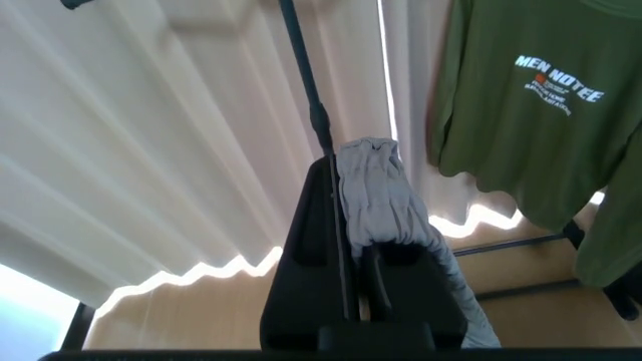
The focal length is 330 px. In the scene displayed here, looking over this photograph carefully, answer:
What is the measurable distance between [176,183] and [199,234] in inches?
11.78

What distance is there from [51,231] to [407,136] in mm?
1200

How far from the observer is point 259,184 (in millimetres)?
1008

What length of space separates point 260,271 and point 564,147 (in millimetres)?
1169

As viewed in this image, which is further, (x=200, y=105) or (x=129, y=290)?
(x=129, y=290)

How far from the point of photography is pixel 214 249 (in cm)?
131.8

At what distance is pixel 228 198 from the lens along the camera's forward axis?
110.1 cm

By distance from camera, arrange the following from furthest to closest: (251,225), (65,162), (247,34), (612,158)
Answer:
(251,225)
(65,162)
(247,34)
(612,158)

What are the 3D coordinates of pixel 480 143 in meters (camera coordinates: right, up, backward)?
(0.399, 0.087, -0.787)

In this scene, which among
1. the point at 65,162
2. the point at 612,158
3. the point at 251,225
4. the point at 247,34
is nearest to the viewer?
the point at 612,158

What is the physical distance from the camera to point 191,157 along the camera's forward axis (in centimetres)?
94.1

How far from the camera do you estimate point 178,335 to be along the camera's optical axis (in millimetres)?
1343

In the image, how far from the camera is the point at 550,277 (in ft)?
3.590

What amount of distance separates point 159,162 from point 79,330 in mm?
1021

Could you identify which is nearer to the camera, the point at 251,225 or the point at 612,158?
the point at 612,158

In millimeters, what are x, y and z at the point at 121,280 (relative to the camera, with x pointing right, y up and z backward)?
(-838, -435, -1426)

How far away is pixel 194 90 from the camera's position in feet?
2.471

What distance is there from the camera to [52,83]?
2.395 ft

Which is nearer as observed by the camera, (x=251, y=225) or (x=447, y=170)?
(x=447, y=170)

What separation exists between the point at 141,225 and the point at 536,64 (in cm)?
120.2

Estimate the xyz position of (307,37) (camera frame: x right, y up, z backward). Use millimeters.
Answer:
(-17, 310, -715)

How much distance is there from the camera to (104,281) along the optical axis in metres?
1.416

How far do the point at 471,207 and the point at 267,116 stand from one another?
84.7 centimetres
